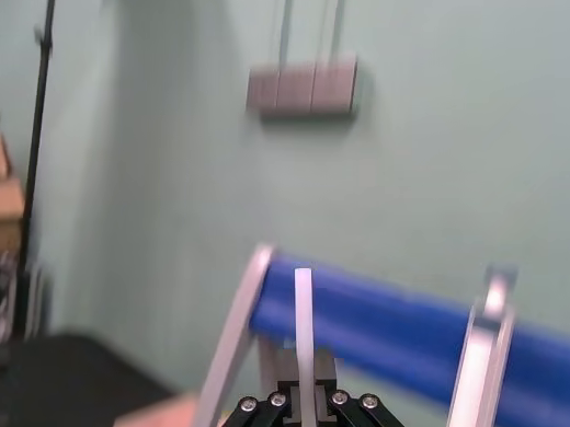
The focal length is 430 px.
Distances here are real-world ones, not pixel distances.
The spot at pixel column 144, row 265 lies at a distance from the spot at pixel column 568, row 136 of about 40.6 in.
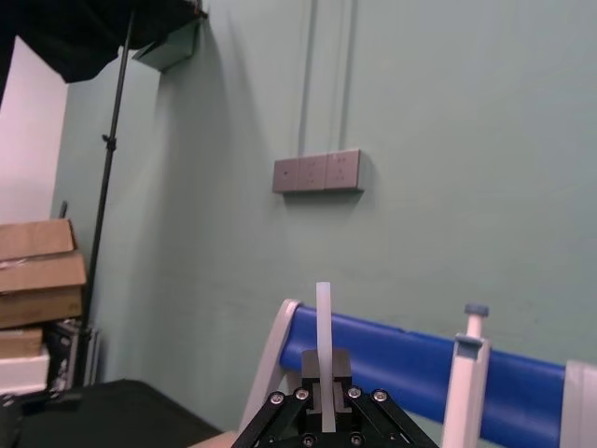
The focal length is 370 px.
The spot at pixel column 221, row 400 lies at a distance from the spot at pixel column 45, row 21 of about 48.1 in.
